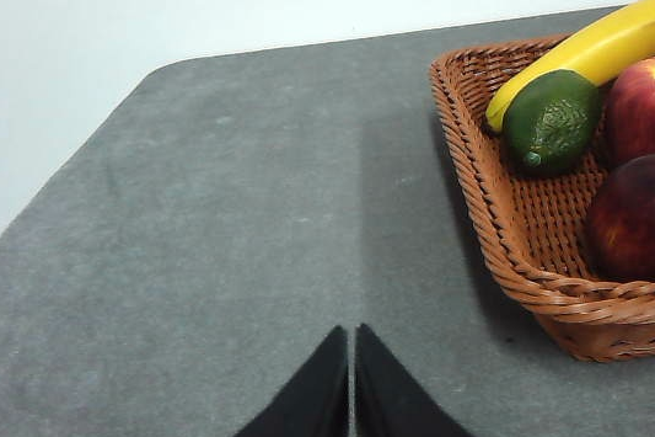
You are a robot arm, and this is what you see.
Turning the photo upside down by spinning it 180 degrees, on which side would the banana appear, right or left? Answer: Left.
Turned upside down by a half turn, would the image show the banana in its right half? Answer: No.
